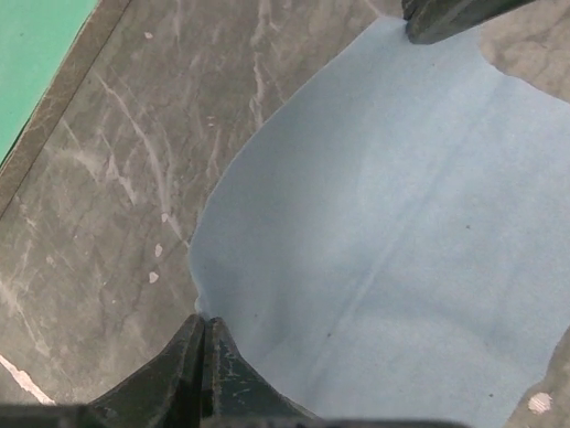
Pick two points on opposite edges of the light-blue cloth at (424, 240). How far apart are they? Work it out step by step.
True size: about 12.5 cm
Edge pixels: (257, 133), (564, 330)
Size in pixels = sqrt((564 - 257)^2 + (330 - 133)^2) = 365 px
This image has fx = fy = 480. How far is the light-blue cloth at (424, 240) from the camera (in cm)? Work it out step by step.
Depth = focal length * true size / size in pixels = 480 * 12.5 / 365 = 16.4 cm
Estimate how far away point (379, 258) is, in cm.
17.2
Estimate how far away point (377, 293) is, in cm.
17.2
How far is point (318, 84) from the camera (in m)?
0.161
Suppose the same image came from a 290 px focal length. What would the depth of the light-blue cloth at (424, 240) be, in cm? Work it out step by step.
Depth = focal length * true size / size in pixels = 290 * 12.5 / 365 = 9.9 cm
